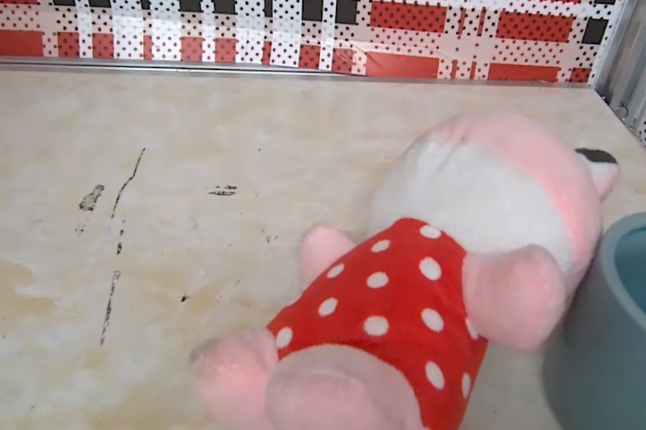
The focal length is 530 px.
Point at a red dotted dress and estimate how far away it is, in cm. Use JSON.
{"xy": [382, 304], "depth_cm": 18.3}
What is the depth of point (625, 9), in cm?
46.2
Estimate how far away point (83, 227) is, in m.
0.313
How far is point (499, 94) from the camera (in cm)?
49.2
